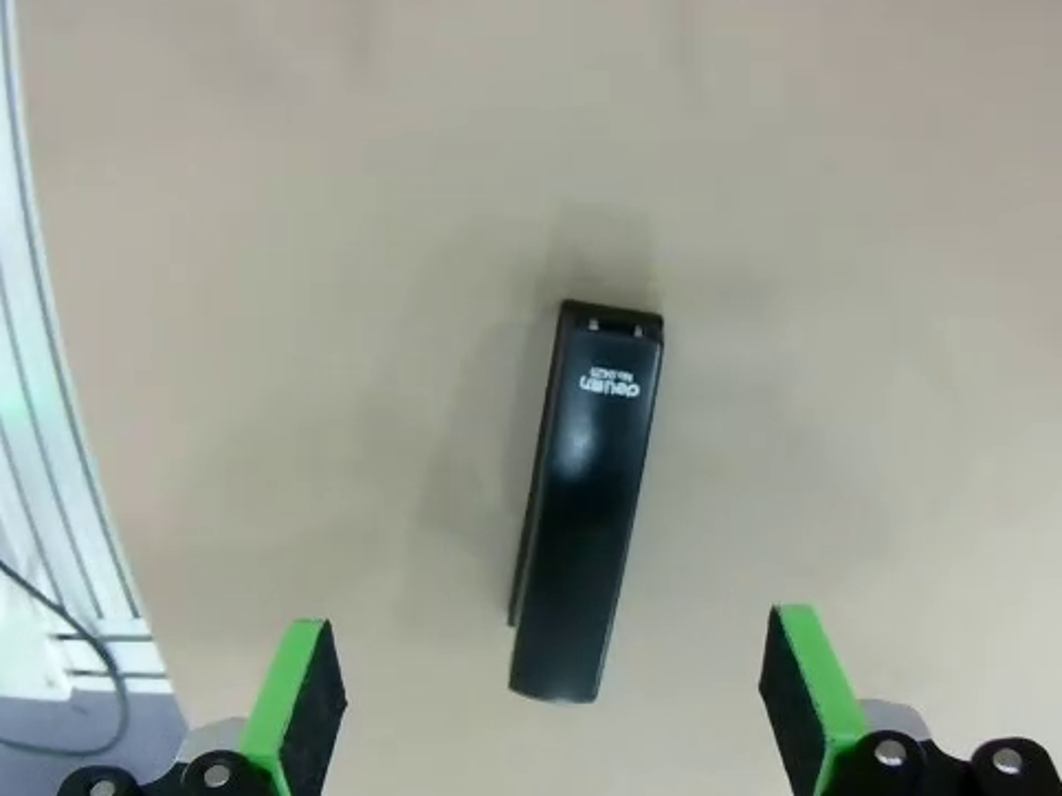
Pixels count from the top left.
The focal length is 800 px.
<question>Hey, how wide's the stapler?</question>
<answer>3.0 centimetres</answer>
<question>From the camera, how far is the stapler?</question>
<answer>22.3 centimetres</answer>
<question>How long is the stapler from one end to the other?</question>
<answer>11.8 centimetres</answer>
